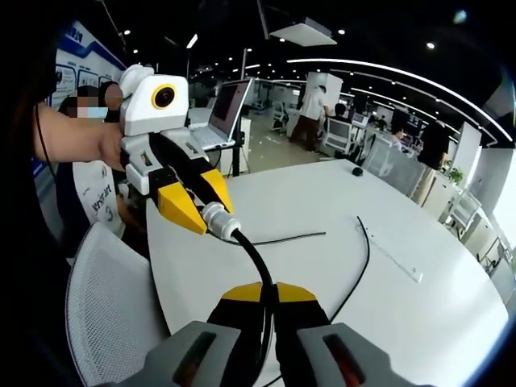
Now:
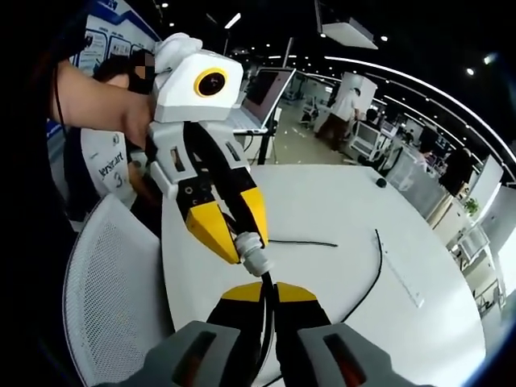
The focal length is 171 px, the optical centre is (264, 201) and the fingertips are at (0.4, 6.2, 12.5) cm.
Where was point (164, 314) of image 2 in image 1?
[161, 329]
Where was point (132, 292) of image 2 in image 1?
[129, 311]
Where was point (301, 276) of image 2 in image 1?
[293, 272]
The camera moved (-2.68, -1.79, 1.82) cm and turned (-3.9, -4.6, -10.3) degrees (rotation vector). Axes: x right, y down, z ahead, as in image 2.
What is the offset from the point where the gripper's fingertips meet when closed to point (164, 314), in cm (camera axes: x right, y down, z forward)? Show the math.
Match in image 1: (161, 329)
Lens distortion: too large to triangulate
Depth ≈ 22.9 cm
Right of the camera ≈ -19.0 cm
Down from the camera ≈ 21.5 cm
From the fingertips = (right, down, depth) − fingertips = (-19.0, 21.5, 22.9) − (0.4, 6.2, 12.5) = (-19.4, 15.3, 10.4) cm
If I closed now, would that point be between the fingertips? no
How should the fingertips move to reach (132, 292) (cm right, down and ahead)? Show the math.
Match in image 1: (129, 311)
Lens distortion: too large to triangulate
Depth ≈ 19.7 cm
Right of the camera ≈ -22.7 cm
Down from the camera ≈ 15.7 cm
From the fingertips = (right, down, depth) − fingertips = (-22.7, 15.7, 19.7) − (0.4, 6.2, 12.5) = (-23.1, 9.5, 7.2) cm
If I closed now, would that point be between the fingertips? no
